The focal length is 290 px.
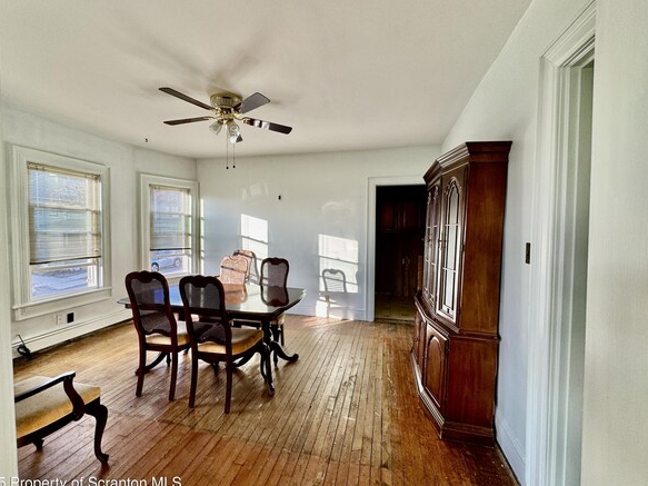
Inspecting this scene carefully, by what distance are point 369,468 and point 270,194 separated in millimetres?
4204

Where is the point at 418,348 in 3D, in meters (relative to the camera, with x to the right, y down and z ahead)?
(0.89, 1.00, 2.83)

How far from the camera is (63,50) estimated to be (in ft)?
6.35

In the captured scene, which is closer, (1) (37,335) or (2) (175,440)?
(2) (175,440)

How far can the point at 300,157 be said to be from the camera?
497cm

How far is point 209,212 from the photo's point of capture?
548 cm

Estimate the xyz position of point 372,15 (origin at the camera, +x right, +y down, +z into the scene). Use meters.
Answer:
(0.27, -1.29, 1.66)

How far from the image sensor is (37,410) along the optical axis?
5.02 ft

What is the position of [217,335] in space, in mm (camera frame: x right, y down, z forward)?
(-894, 765, 2423)

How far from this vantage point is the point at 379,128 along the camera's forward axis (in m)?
3.65

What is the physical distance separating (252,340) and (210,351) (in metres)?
0.36

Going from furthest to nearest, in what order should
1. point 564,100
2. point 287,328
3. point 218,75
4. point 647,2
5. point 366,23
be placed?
point 287,328
point 218,75
point 366,23
point 564,100
point 647,2

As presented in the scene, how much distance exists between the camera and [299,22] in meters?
1.71

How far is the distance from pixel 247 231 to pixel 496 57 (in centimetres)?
430

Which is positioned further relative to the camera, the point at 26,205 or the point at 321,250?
the point at 321,250

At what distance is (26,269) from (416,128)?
4.78m

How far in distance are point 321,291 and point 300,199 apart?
1613mm

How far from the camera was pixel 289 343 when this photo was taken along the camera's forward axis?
3810 millimetres

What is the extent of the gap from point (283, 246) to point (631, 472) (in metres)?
4.68

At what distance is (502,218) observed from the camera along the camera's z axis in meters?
1.92

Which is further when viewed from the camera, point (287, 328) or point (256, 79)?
point (287, 328)

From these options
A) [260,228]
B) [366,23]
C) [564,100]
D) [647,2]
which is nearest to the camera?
[647,2]

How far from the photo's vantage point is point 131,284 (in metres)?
2.35
